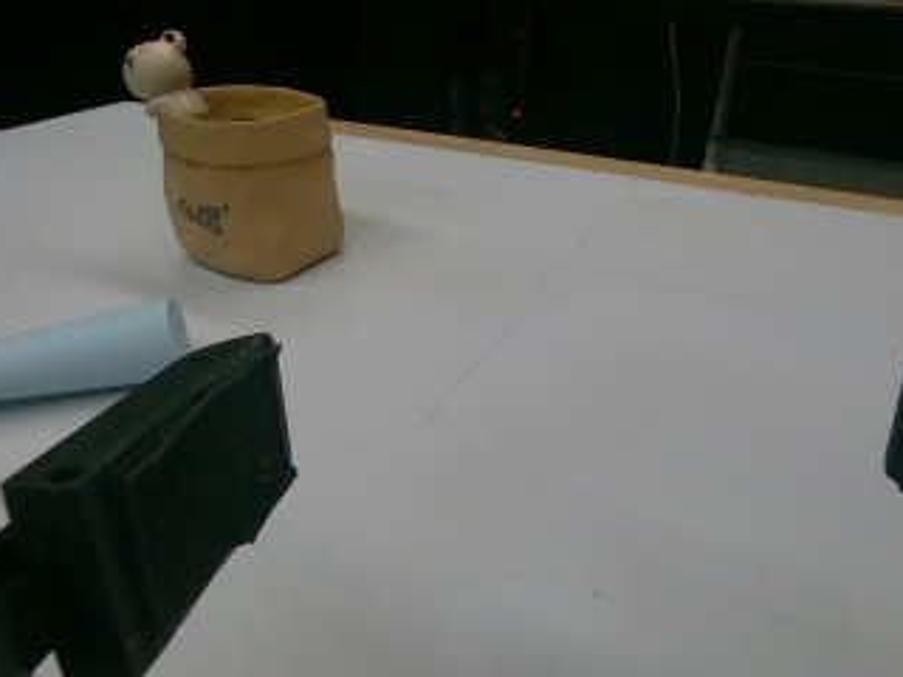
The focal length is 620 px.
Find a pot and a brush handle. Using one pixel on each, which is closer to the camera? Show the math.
Pot: pixel (246, 181), depth ≈ 27.1 cm
Brush handle: pixel (66, 354), depth ≈ 21.4 cm
Compare the depths: 21.4 < 27.1
Closer: brush handle
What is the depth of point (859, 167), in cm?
150.8
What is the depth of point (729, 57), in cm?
147.5
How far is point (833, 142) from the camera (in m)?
1.534
